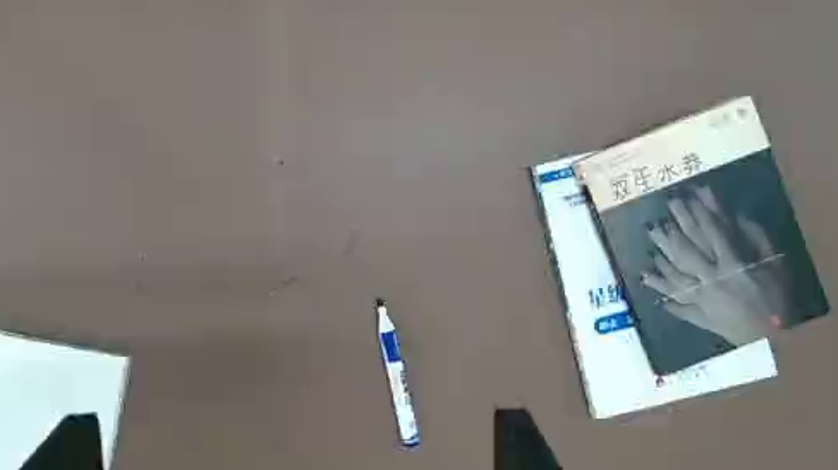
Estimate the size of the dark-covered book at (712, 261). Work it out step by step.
Physical span ≈ 20.7 cm
Opposite edges: (661, 127), (744, 343)
Apparent span = √((744 - 661)² + (343 - 127)²) = 231 px
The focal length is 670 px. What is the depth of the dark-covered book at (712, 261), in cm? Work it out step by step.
Depth = focal length · physical span / apparent span = 670 · 20.7 / 231 = 60.0 cm
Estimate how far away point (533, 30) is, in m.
0.620
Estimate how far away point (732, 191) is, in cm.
58.6
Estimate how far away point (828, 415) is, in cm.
61.0
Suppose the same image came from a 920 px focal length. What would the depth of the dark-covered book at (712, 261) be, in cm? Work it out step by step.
Depth = focal length · physical span / apparent span = 920 · 20.7 / 231 = 82.4 cm
